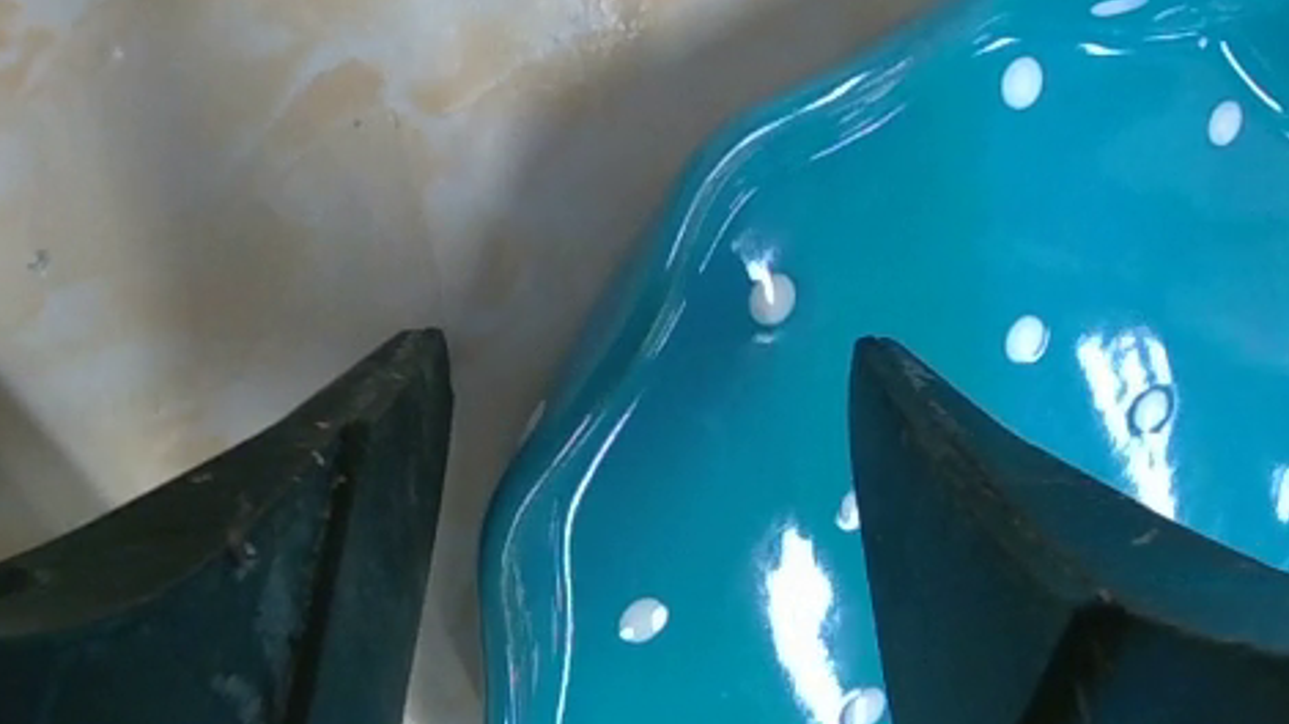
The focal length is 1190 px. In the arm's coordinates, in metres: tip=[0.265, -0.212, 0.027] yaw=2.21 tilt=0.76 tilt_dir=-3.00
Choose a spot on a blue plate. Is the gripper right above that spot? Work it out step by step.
Blue plate: pixel (1131, 187)
Where the gripper would land: (634, 366)
Offset right in the image ≈ 0.085 m
Offset up in the image ≈ 0.015 m
Image right, in the arm's axes = (cos(yaw), sin(yaw)) = (cos(2.21), sin(2.21)) = (-0.597, 0.803)
Image up, in the arm's axes = (-sin(yaw), cos(yaw)) = (-0.803, -0.597)
Move = offset right · image right + offset up · image up = 0.085 · (-0.597, 0.803) + 0.015 · (-0.803, -0.597) = (-0.063, 0.059) m
New position = tip + move = (0.265, -0.212) + (-0.063, 0.059) = (0.202, -0.153) m
Distance to move = √((-0.063)² + 0.059²) = 0.086 m
Lined up (within 0.02 m)? 0.086 ≥ 0.02, so no
